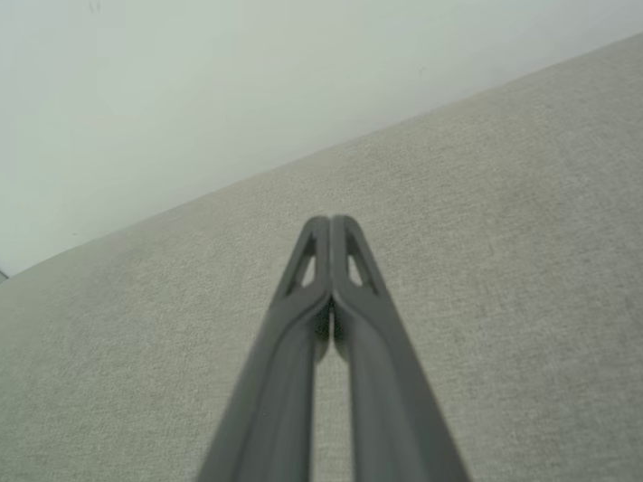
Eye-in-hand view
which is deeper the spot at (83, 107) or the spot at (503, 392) spot at (83, 107)
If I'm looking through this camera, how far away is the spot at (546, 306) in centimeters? 22.9
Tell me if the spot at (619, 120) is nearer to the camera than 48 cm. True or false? true
